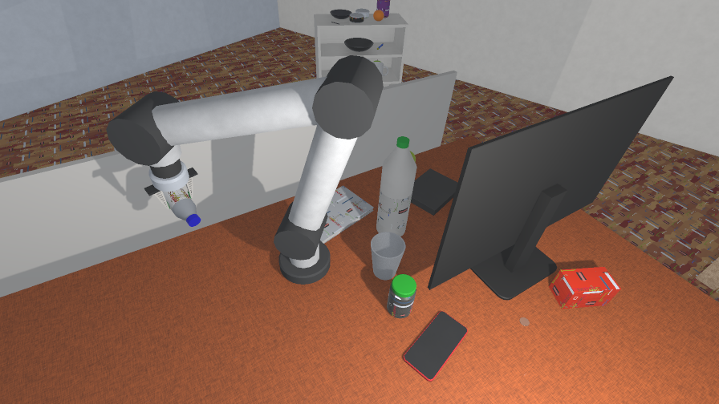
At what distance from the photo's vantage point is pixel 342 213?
1099 millimetres

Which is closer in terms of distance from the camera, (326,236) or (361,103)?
(361,103)

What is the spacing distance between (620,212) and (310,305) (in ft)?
7.57

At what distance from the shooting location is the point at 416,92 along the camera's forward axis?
1405 millimetres

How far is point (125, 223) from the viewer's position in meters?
1.09

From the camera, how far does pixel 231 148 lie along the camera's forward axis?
113.2 cm

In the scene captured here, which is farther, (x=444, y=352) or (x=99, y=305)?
(x=99, y=305)

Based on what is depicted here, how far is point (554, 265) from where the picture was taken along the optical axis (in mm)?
988

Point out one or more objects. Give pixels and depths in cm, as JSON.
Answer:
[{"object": "jar", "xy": [401, 296], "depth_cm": 79.8}, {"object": "box", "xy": [583, 287], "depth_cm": 86.0}, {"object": "cup", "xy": [387, 248], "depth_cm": 95.5}]

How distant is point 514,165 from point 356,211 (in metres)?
0.55

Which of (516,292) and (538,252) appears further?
(538,252)

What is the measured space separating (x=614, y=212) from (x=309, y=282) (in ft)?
7.36

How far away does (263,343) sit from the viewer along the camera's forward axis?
805mm

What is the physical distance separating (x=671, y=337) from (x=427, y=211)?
0.67 metres

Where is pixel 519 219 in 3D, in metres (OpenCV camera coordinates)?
(0.370, 0.040, 0.832)

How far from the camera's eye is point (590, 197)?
1013 mm

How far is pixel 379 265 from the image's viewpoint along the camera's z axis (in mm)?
898

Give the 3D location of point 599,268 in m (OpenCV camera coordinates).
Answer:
(0.603, 0.168, 0.903)
